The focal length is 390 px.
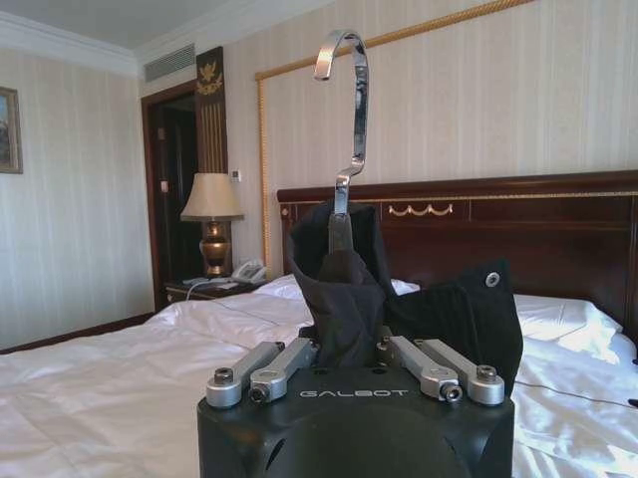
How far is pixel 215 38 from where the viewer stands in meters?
2.934

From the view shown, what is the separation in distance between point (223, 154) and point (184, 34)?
42.38 inches

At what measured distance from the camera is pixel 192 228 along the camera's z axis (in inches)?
154.41

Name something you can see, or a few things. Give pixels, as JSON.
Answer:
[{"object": "clothes hanger", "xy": [360, 119]}]

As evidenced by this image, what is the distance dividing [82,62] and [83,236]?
1463mm

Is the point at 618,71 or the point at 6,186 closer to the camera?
the point at 618,71

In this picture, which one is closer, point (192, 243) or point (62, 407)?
point (62, 407)

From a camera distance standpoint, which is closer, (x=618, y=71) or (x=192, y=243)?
(x=618, y=71)

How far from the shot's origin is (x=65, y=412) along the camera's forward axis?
0.959 m

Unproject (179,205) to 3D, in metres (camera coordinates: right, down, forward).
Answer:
(-1.377, -0.372, 3.827)

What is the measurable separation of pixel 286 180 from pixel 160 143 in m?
1.725

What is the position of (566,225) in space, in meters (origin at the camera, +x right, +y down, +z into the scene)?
(1.048, -0.077, 1.664)

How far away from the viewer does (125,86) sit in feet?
11.626

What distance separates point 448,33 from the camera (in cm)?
193.1

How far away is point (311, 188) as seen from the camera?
243.5 cm

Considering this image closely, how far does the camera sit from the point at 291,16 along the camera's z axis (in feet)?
8.189

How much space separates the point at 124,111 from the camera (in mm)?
3552

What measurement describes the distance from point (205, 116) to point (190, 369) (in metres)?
2.379
